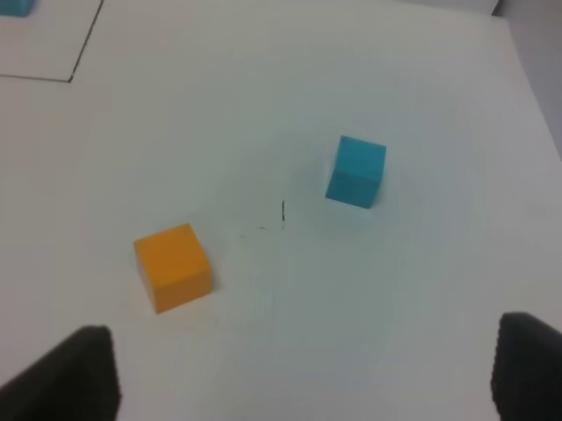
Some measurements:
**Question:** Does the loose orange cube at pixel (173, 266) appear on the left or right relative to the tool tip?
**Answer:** left

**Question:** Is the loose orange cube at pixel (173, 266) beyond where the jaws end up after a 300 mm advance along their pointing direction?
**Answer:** nope

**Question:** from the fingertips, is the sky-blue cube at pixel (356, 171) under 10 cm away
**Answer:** nope

